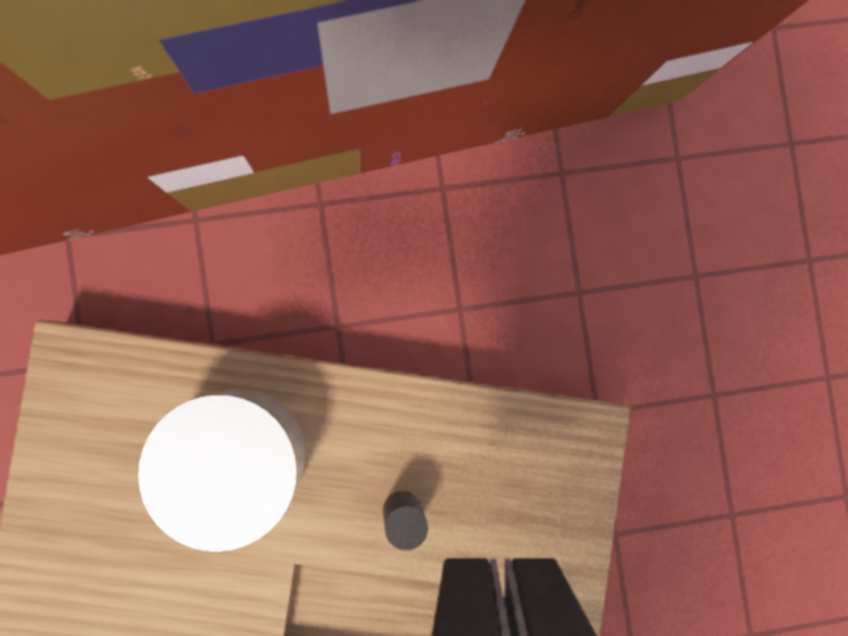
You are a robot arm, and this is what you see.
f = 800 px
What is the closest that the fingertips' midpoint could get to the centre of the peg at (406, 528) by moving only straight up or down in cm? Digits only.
1.1
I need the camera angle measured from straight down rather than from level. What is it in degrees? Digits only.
5
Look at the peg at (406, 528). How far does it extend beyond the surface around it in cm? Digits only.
1.8
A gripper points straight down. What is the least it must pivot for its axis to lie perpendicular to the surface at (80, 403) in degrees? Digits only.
0
